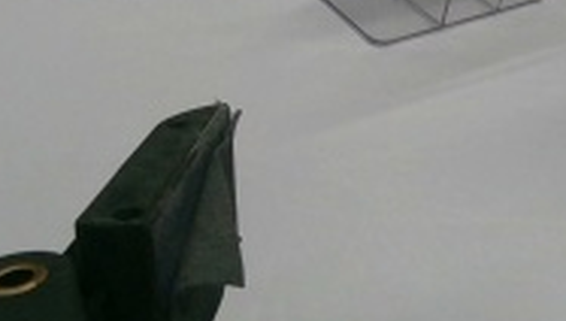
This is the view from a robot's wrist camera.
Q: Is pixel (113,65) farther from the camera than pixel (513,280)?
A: yes
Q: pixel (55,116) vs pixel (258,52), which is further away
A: pixel (258,52)
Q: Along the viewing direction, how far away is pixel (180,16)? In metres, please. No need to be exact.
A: 0.33 meters
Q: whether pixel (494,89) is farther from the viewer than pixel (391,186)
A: yes
